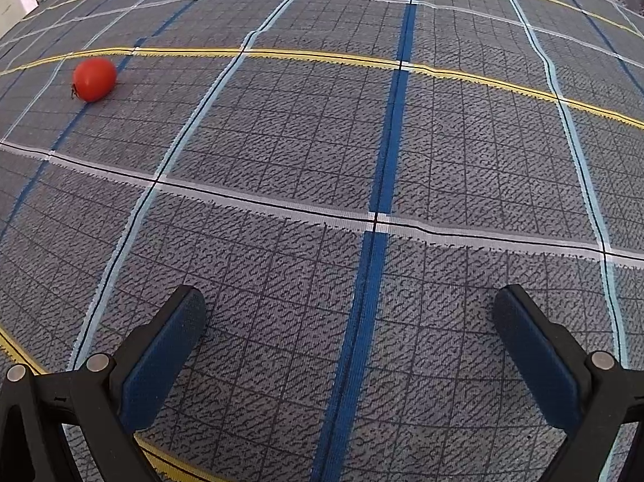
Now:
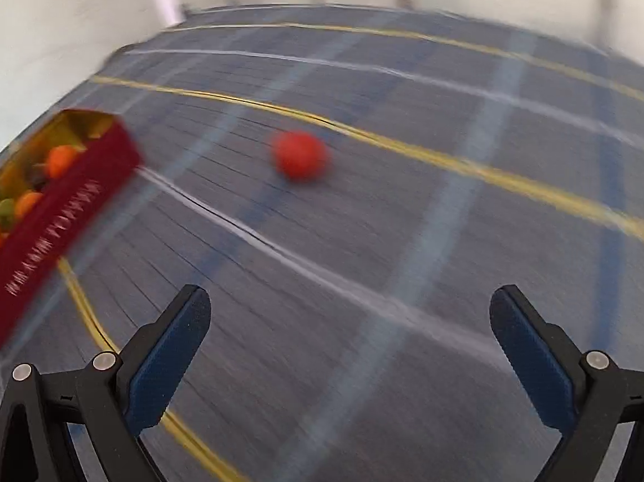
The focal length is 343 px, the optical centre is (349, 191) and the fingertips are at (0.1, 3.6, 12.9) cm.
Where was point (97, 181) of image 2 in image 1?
out of view
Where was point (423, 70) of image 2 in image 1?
out of view
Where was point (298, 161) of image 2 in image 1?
[87, 84]
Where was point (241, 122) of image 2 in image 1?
[64, 73]
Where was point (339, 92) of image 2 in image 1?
[144, 25]
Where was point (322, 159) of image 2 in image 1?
[110, 78]
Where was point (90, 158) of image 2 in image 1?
out of view
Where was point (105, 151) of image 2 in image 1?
out of view
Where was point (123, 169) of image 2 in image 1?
out of view
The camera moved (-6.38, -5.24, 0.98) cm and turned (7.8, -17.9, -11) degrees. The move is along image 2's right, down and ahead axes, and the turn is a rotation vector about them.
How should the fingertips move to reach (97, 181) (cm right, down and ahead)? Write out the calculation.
Same point in image 1: out of view, so can't triangulate
Estimated depth ~ 22.6 cm
Right of the camera ~ -20.8 cm
Down from the camera ~ -0.8 cm
From the fingertips = (right, down, depth) - fingertips = (-20.8, -0.8, 22.6) - (0.1, 3.6, 12.9) = (-20.9, -4.4, 9.7) cm
Between the fingers? no
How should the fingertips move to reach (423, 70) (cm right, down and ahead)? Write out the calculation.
Same point in image 1: out of view, so can't triangulate
Estimated depth ~ 32.2 cm
Right of the camera ~ 7.4 cm
Down from the camera ~ -12.2 cm
From the fingertips = (right, down, depth) - fingertips = (7.4, -12.2, 32.2) - (0.1, 3.6, 12.9) = (7.3, -15.8, 19.3) cm
Between the fingers? no
